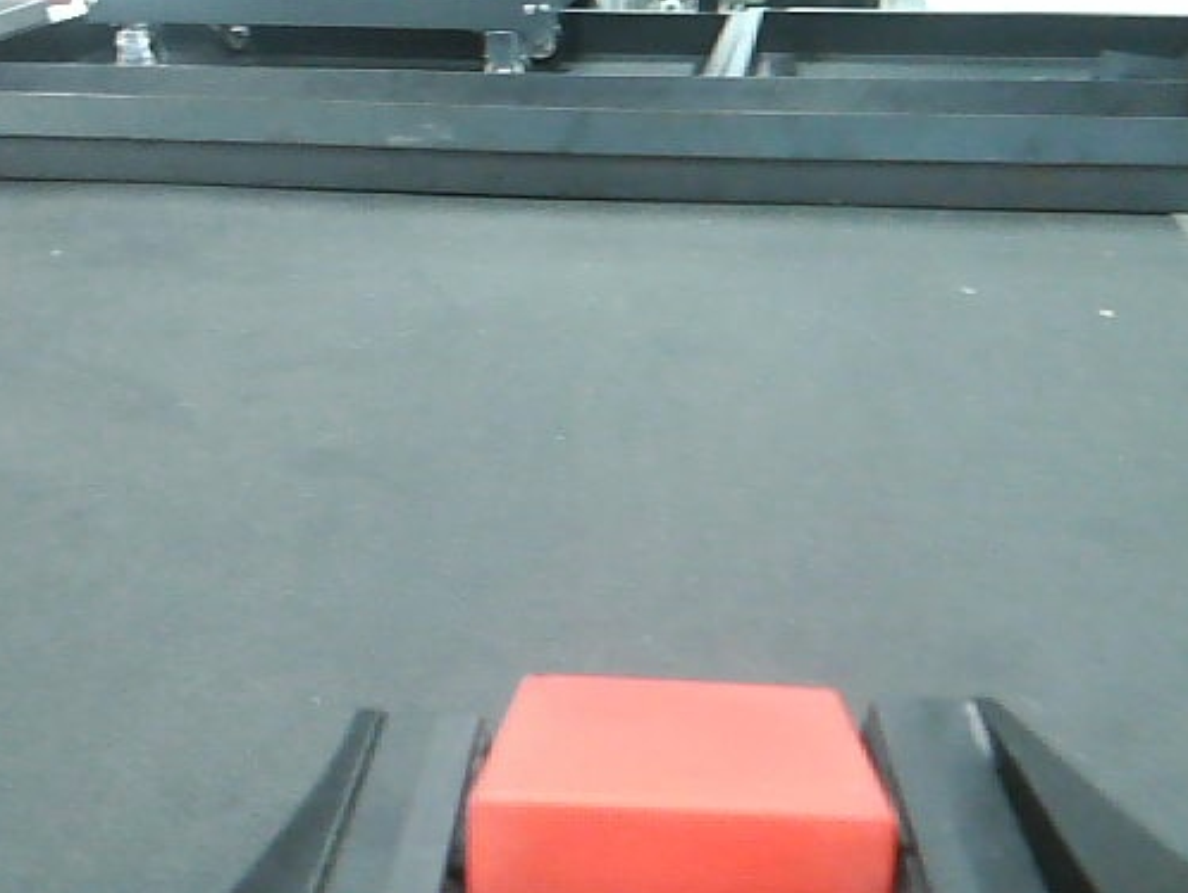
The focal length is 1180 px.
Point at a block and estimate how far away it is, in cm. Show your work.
Pixel: (678, 870)
Edge pixels: (468, 875), (893, 875)
Apparent size = 893 − 468 = 425 px
True size ≈ 3.3 cm
Depth = focal length × true size ÷ apparent size = 1180 × 3.3 ÷ 425 = 9.2 cm
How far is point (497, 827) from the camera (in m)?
0.091
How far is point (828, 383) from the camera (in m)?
0.713
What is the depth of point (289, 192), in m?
1.029
